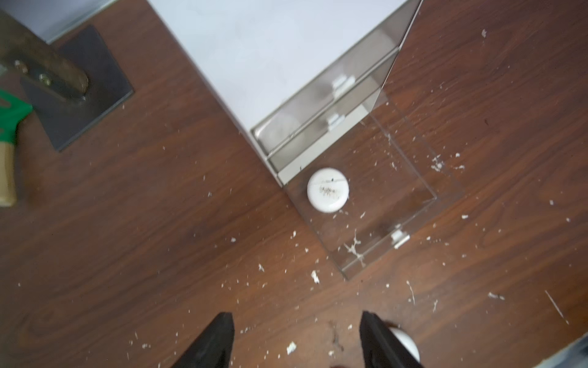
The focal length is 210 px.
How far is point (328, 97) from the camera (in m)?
0.167
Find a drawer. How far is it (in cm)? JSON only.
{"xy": [340, 77], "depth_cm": 15.5}
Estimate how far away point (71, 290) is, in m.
0.276
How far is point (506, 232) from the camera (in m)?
0.248
